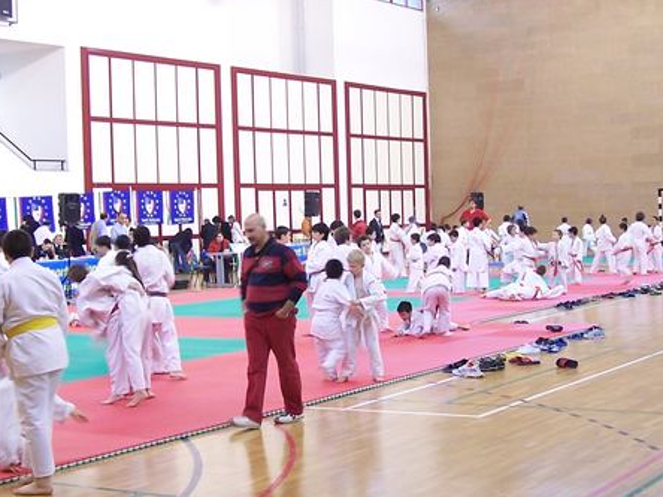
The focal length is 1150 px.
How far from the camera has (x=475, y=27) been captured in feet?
130

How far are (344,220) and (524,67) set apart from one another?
27.0ft

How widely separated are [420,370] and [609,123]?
26321 millimetres

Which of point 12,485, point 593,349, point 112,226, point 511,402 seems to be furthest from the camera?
point 112,226

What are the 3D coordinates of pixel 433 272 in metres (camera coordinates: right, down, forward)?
(1.39, 0.32, 15.65)

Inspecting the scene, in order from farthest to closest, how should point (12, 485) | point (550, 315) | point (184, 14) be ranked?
1. point (184, 14)
2. point (550, 315)
3. point (12, 485)

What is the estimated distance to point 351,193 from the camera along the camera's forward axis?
121 ft

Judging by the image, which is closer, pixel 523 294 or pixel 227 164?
pixel 523 294

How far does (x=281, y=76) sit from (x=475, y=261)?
12.0m

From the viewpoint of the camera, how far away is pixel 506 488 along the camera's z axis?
7267mm

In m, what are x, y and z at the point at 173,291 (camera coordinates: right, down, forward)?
(-3.64, 1.00, 26.54)

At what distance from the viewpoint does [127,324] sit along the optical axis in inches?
434

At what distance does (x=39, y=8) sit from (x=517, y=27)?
58.9ft

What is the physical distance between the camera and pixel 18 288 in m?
7.43

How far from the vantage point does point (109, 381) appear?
12.0 m

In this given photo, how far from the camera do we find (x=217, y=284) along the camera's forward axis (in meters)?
27.9

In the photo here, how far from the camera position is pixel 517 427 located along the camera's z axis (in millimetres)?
9332

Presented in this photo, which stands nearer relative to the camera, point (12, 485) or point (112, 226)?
point (12, 485)

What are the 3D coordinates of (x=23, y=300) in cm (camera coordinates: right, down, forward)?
(-200, 34, 744)

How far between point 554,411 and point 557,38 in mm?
29740

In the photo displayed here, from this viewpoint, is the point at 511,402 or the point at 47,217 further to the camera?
the point at 47,217

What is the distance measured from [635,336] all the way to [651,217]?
22.1 metres

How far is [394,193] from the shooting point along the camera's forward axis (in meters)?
38.9
